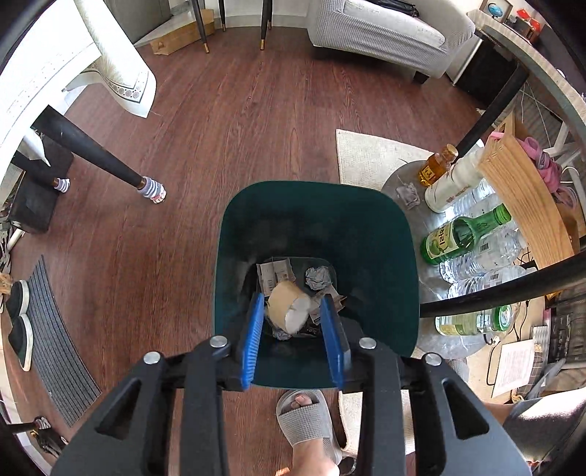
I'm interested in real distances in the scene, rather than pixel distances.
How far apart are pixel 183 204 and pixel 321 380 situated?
1.715 ft

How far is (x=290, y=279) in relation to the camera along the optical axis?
48.6 centimetres

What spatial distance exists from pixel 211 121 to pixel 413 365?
786 mm

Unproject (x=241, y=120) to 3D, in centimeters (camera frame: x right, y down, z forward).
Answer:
(-16.1, -39.5, 64.0)

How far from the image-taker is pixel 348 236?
0.377m

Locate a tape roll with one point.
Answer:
(289,308)

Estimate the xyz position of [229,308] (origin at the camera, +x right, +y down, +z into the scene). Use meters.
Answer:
(-0.078, 0.083, 0.267)

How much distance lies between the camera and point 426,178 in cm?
43.2

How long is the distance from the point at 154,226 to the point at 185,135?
32.2 cm

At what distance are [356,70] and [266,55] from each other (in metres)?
0.439

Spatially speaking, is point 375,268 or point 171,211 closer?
point 375,268

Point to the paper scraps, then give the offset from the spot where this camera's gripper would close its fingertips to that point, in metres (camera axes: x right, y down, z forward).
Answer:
(275, 273), offset (-0.034, 0.032, 0.360)

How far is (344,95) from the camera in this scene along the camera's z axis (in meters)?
0.721

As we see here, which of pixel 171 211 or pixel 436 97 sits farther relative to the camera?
pixel 436 97

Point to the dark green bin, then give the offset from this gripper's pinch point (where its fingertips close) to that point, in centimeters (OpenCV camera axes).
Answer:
(366,220), offset (10.8, -6.7, 17.7)

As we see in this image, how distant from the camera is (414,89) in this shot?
2.671ft

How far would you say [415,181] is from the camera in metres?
0.451

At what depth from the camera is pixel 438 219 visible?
0.429 m

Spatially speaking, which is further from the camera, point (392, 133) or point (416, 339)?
point (392, 133)

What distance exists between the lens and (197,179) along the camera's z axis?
0.566 m
